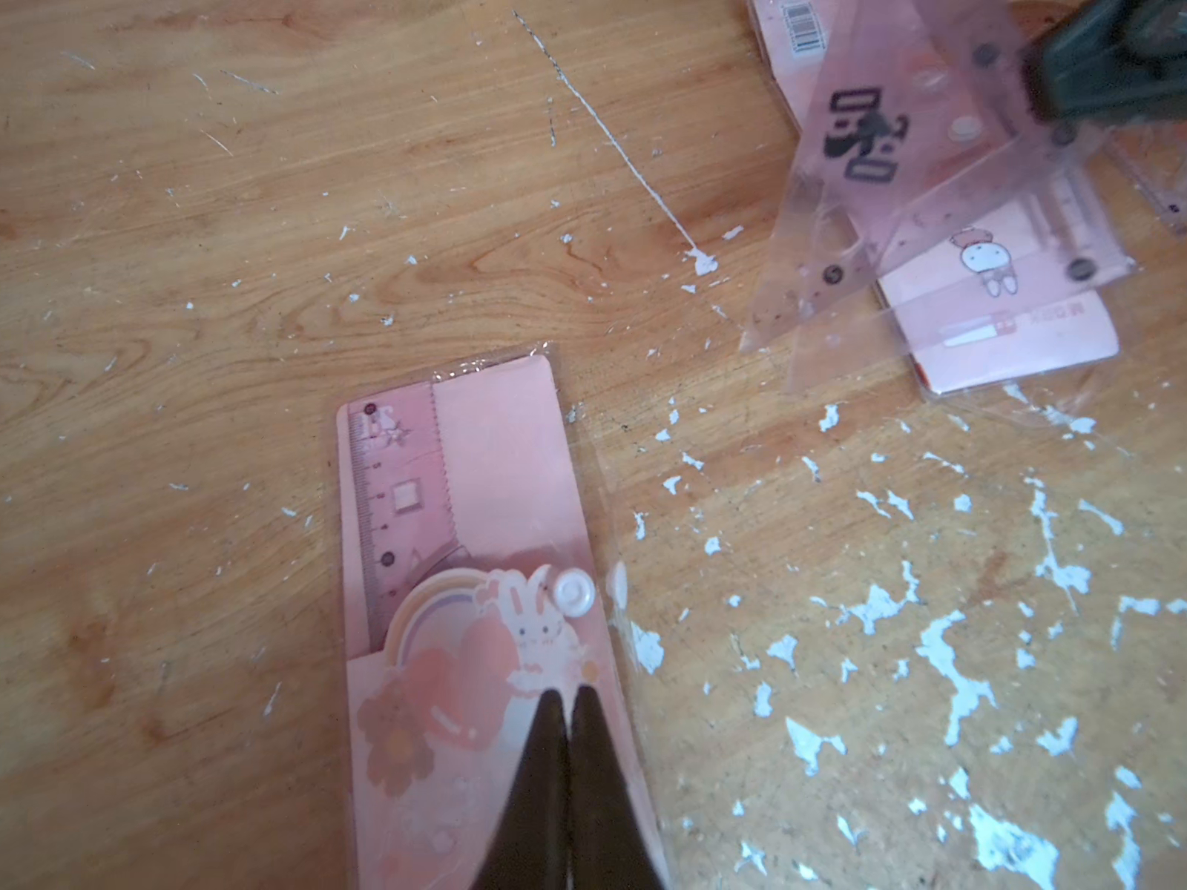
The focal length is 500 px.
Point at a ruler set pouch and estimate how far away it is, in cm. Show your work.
Position in the image: (474, 613)
Endpoints: (345, 630), (604, 611)
Apparent size = sqrt((604 - 345)^2 + (630 - 611)^2) = 260 px
Real size ≈ 8.0 cm
Depth = focal length * real size / apparent size = 500 * 8.0 / 260 = 15.4 cm
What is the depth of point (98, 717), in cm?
14.4
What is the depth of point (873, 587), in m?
0.16
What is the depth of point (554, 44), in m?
0.25
